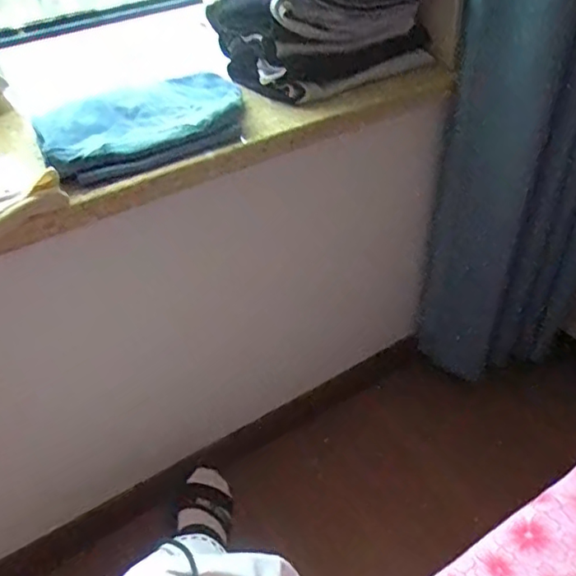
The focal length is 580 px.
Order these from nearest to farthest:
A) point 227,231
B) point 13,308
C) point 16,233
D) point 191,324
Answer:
point 16,233 → point 13,308 → point 227,231 → point 191,324

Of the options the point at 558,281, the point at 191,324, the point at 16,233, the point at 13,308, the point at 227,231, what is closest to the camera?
the point at 16,233

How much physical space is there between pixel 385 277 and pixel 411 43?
45.5cm

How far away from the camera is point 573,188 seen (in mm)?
1059

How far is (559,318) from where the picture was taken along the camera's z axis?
1223mm

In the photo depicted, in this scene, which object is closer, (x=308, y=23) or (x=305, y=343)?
(x=308, y=23)

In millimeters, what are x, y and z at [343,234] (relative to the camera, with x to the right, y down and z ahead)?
(102, -99, 1066)

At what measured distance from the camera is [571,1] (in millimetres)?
831

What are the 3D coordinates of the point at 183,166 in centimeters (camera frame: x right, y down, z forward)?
(-13.6, -15.8, 75.7)

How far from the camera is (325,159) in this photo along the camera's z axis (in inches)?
36.00

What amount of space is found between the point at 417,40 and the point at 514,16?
0.482 ft

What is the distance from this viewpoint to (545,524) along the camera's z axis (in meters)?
0.57

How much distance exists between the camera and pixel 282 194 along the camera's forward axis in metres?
0.92

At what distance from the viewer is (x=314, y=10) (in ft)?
2.61

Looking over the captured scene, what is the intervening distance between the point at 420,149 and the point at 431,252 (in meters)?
0.24

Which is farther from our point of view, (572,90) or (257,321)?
(257,321)

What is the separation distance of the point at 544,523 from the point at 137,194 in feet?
1.95

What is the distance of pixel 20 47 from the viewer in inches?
39.80

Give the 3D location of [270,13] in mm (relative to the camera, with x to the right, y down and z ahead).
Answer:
(-24, -375, 795)

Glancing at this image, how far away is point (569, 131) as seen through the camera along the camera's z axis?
0.98 m

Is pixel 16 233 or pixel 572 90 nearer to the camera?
pixel 16 233

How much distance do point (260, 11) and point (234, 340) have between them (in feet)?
1.88

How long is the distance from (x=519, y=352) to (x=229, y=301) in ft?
2.15
